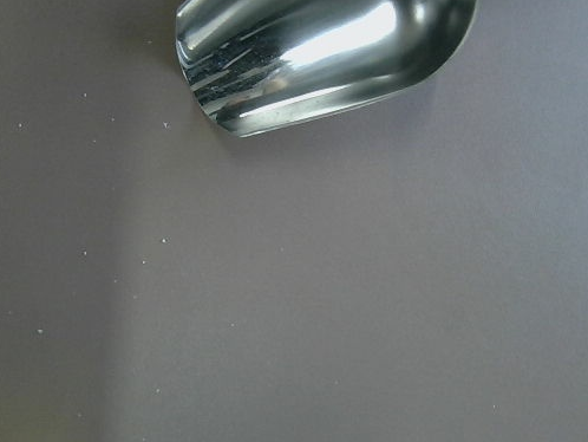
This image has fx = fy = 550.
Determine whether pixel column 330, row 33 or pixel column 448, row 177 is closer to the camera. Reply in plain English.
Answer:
Of pixel column 448, row 177 and pixel column 330, row 33, the one nearer the lens is pixel column 330, row 33.
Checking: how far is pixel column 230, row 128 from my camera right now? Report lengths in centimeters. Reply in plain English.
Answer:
Measured from the camera, pixel column 230, row 128 is 29 cm away.
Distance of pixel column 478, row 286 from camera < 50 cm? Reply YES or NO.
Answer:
YES.
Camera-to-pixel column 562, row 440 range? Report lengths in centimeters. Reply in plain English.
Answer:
Pixel column 562, row 440 is at a depth of 35 cm.
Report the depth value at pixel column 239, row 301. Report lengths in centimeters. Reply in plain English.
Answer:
Pixel column 239, row 301 sits 31 cm from the camera.
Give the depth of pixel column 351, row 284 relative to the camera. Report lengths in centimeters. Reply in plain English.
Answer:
The depth at pixel column 351, row 284 is 32 cm.
